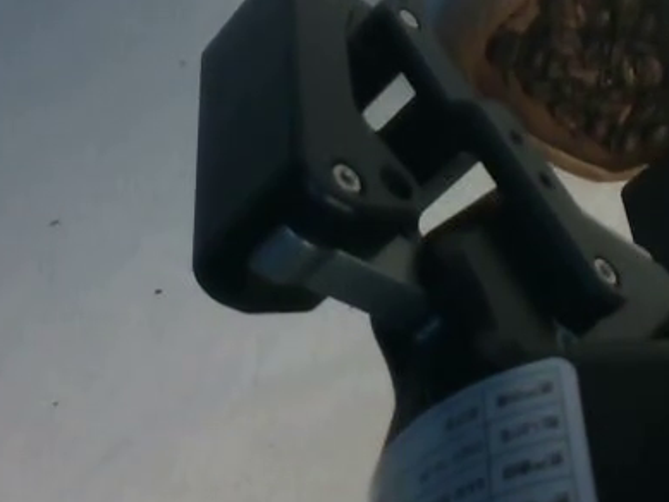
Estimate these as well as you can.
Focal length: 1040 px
- Need the camera-distance difference: the spot at (x=133, y=458) minus the spot at (x=97, y=176). Tell me briefly.
- The spot at (x=133, y=458) is 96 millimetres farther back.
- please estimate depth for the cup at (x=590, y=54)
Tell me briefly.
- Somewhere near 300 millimetres.
- What's the depth to the spot at (x=40, y=30)? Tell me briefly.
- The spot at (x=40, y=30) sits about 289 millimetres away.
- Work out how far the spot at (x=607, y=91) is from the camera's viewpoint. Tell me briefly.
- Looks like 308 millimetres.
